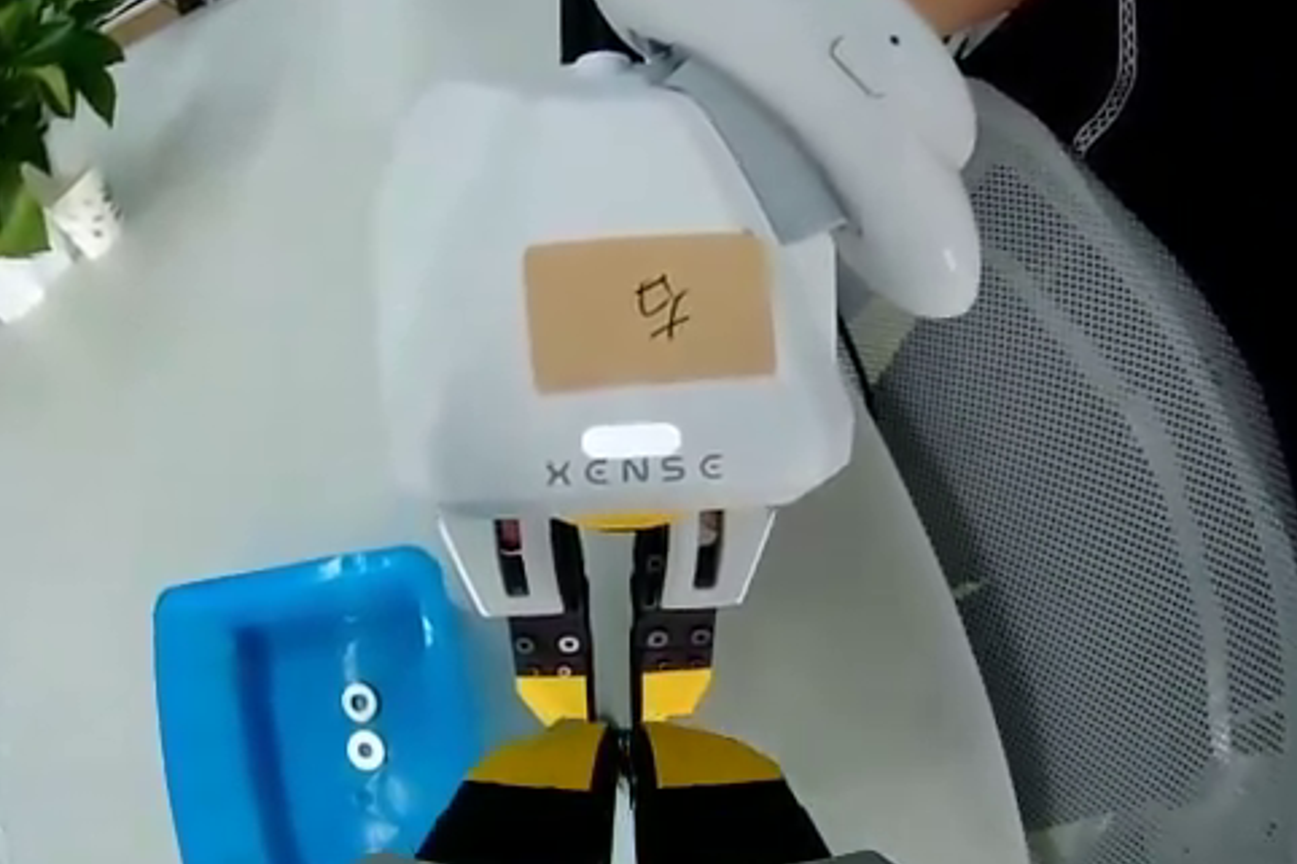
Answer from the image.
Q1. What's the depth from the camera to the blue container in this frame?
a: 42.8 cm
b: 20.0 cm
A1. b

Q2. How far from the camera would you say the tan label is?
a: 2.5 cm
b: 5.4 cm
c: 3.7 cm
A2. b

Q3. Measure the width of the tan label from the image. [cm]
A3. 1.4 cm

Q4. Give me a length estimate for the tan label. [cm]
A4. 2.4 cm

